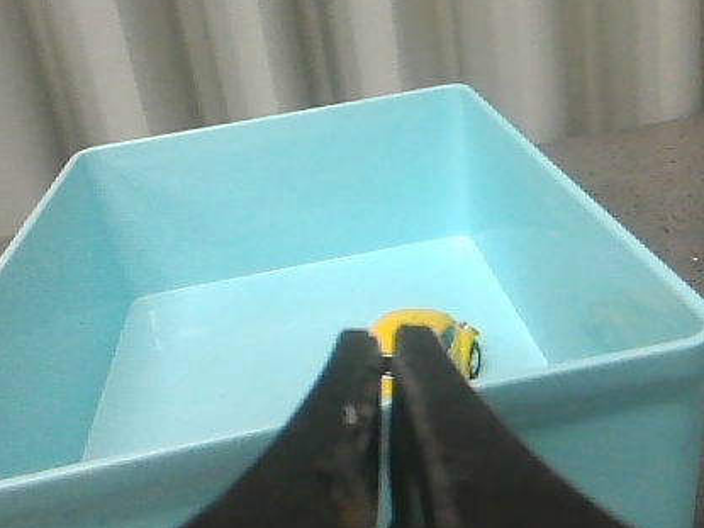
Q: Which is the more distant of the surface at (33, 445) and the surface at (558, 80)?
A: Farther: the surface at (558, 80)
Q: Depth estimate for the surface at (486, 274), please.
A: The camera is 49.4cm from the surface at (486, 274).
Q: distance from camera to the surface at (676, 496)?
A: About 25.5cm from the camera.
